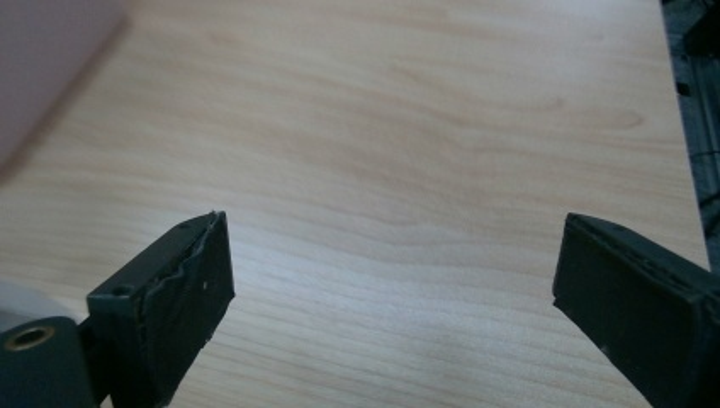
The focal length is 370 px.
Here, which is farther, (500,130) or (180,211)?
(500,130)

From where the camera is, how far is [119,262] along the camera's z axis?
0.529 feet

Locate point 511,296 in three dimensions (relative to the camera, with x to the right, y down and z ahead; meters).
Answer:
(0.065, 0.039, 0.156)

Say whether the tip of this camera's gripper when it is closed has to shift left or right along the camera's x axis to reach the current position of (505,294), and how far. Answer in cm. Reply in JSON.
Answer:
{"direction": "right", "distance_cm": 5.3}

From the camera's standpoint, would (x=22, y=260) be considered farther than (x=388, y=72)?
No

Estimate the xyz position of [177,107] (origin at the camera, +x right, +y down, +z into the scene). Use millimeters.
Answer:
(-99, -53, 201)

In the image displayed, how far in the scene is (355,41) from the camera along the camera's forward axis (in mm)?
225

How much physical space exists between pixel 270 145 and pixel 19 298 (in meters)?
0.12

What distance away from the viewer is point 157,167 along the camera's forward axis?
18.4 centimetres

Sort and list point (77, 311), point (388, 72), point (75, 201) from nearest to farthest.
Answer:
point (77, 311)
point (75, 201)
point (388, 72)

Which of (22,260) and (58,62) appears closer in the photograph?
(22,260)

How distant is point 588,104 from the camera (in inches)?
8.01

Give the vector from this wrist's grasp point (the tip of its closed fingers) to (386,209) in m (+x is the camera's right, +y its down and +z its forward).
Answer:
(0.004, -0.006, 0.062)

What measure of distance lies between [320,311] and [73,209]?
0.418 ft

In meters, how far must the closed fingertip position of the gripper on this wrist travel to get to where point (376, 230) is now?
0.06

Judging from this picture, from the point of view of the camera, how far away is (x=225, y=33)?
228 millimetres

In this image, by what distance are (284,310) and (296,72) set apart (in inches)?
5.32

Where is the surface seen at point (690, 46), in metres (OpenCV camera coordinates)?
(0.942, -0.449, 1.041)

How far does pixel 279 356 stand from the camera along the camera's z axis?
0.14 m

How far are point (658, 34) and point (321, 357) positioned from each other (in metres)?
0.28

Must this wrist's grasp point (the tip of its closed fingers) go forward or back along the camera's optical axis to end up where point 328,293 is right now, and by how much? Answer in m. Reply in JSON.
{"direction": "forward", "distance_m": 0.044}

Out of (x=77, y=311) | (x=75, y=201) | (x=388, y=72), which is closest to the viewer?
(x=77, y=311)

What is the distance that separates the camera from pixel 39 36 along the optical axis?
0.583 feet

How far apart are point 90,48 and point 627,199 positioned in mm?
296

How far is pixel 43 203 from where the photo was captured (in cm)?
17.4

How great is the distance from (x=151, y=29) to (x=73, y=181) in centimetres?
11.0

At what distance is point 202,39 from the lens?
22.5cm
